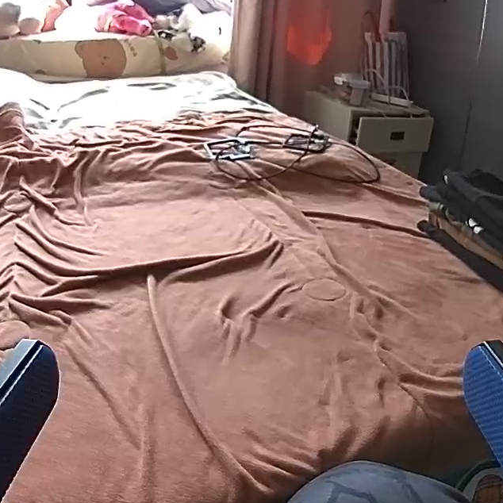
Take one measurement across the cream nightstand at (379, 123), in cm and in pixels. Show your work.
Physical size ≈ 54.6 cm
Opposite edges: (315, 91), (427, 147)
Size in the image = √((427 − 315)² + (147 − 91)²) = 125 px
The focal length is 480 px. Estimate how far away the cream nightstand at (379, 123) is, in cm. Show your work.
Distance = focal length × physical size / size in the image = 480 × 54.6 / 125 = 209.7 cm
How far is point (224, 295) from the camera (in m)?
0.58
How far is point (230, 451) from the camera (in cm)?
35.3
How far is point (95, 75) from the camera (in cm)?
185.5
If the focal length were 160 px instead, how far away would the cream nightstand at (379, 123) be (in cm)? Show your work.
Distance = focal length × physical size / size in the image = 160 × 54.6 / 125 = 69.9 cm
